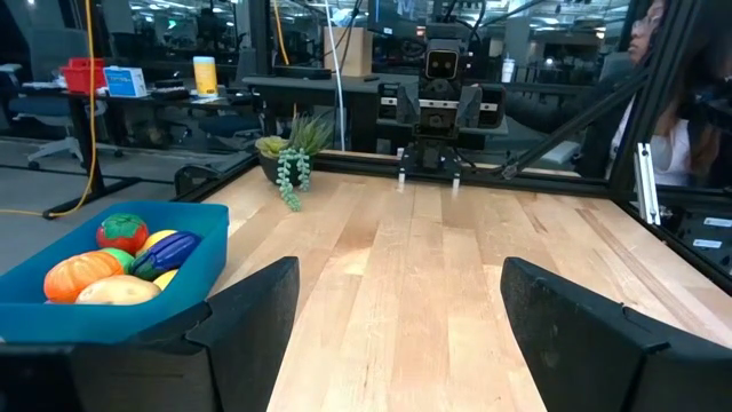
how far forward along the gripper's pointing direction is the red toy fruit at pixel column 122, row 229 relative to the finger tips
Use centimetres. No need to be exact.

Around 24 cm to go.

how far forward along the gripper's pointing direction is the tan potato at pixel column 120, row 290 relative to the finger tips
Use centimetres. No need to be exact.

Around 14 cm to go.

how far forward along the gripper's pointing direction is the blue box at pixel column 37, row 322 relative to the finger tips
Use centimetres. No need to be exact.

Around 11 cm to go.

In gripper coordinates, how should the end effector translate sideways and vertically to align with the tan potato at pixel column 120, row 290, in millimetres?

The in-plane displacement from the gripper axis to the tan potato at pixel column 120, row 290 amounts to 195 mm left and 94 mm down.

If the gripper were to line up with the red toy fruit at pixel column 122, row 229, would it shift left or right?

Hmm, left.

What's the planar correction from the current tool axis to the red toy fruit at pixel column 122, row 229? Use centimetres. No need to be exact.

Move the gripper 26 cm left and 9 cm down.

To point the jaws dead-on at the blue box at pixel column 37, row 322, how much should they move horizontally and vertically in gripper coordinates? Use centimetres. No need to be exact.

To center the blue box at pixel column 37, row 322 on the tool axis, the gripper moves 23 cm left and 10 cm down.

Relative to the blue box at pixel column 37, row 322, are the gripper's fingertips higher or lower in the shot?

The gripper's fingertips are higher in the shot.

